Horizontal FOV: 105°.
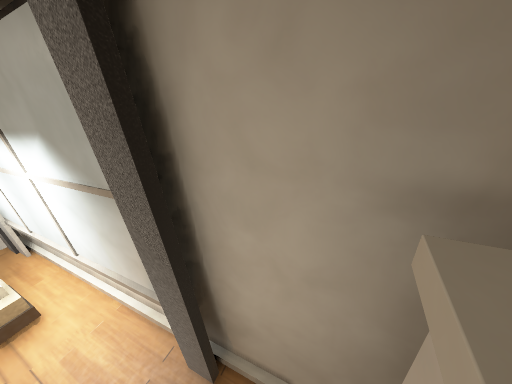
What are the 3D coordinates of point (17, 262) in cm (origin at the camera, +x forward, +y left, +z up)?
(300.6, 363.3, -107.4)

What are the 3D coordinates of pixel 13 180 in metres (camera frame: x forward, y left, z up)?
(1.882, 2.313, 0.110)

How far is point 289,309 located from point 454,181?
3.083 ft

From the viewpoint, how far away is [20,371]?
1.718 metres

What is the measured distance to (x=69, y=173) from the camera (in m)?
1.283

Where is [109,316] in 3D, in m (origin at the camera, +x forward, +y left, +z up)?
(2.110, 1.567, -1.332)

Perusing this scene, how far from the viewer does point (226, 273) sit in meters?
1.203

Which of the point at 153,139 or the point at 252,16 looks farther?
the point at 153,139

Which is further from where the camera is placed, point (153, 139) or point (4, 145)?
point (4, 145)

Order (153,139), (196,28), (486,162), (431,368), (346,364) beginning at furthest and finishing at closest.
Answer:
(346,364)
(153,139)
(196,28)
(486,162)
(431,368)

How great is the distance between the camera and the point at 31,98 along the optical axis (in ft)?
3.565

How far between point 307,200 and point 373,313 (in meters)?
0.585

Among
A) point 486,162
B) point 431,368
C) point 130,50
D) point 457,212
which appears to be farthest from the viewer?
point 130,50

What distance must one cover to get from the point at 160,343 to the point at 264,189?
1973 mm

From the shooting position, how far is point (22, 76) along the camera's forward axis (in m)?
1.031

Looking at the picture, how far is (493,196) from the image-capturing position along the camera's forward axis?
1.688ft

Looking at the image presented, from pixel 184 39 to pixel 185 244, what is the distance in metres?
1.062

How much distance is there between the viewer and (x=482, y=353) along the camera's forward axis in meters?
0.129

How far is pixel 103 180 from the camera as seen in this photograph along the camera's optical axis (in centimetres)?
112.8

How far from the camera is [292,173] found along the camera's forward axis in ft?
2.405

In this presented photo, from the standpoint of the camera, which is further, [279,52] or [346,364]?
[346,364]

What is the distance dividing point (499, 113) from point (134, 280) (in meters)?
2.131

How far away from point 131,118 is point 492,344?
3.081 feet
